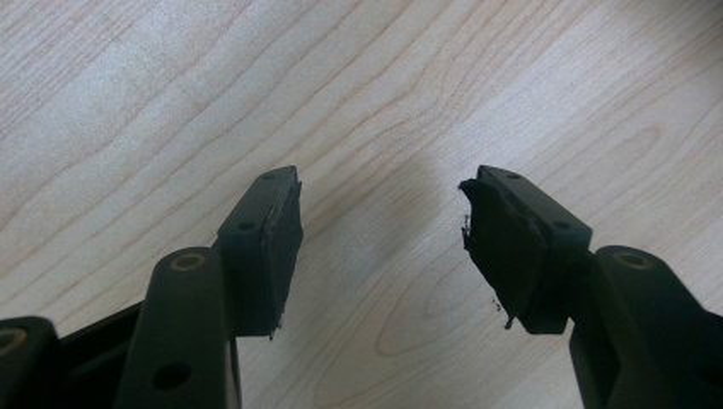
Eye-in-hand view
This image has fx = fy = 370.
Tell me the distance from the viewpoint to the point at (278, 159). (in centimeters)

11.9 cm

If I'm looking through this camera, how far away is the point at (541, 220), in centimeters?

7.7 cm

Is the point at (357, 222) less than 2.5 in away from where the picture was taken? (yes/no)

no

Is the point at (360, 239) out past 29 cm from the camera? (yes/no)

no

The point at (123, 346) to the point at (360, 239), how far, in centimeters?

7.4 cm

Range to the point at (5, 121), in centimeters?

11.0 cm

